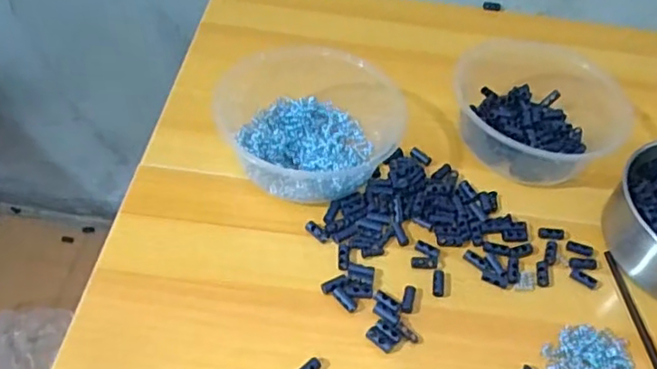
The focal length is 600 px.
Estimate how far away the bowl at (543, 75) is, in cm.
49.7
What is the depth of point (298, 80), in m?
0.432
